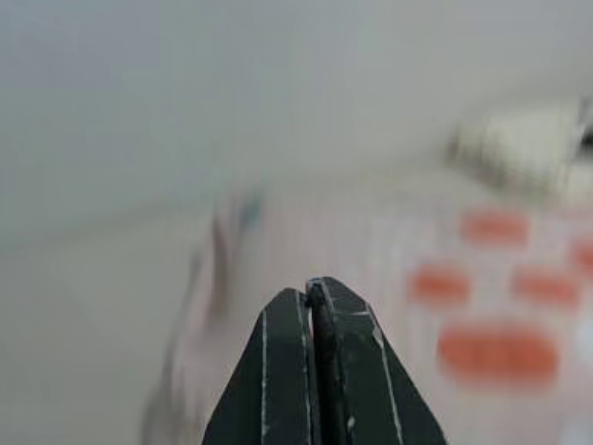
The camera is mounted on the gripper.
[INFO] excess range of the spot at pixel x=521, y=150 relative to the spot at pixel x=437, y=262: 44.9 cm.
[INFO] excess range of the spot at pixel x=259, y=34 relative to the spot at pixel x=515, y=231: 30.0 cm.
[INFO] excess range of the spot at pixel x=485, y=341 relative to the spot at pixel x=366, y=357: 35.0 cm.
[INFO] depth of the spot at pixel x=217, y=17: 81.8 cm.
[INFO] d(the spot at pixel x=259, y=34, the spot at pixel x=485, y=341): 56.5 cm.
